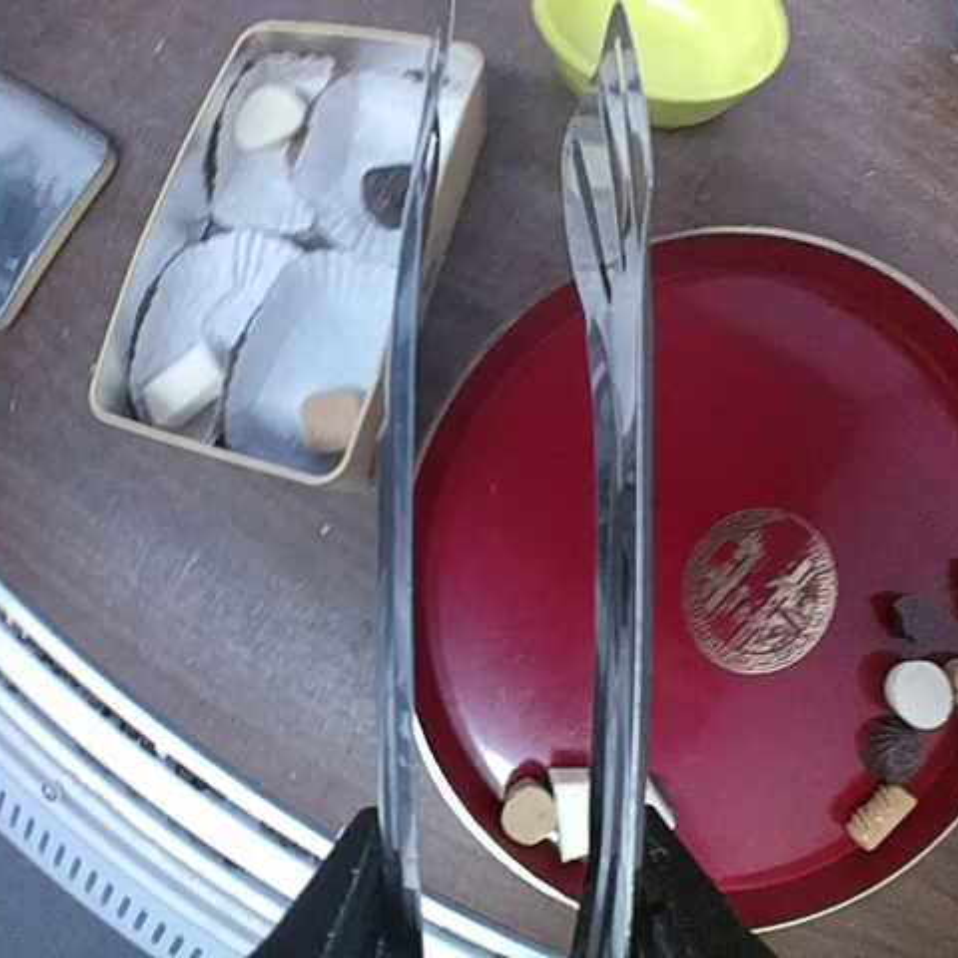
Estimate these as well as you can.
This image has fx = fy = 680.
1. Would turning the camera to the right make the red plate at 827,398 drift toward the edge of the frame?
No
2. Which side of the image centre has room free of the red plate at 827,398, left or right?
Left
